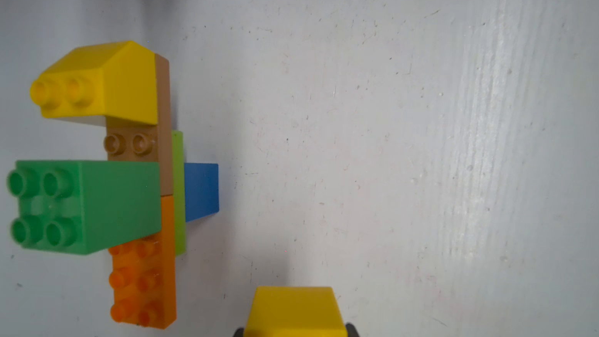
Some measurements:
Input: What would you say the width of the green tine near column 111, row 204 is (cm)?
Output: 3.1cm.
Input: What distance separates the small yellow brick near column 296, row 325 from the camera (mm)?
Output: 80mm.
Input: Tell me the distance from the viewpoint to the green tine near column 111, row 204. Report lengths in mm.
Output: 102mm.
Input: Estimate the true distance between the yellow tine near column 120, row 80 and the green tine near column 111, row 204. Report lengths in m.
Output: 0.046m.
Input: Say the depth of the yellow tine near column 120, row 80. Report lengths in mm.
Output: 103mm.
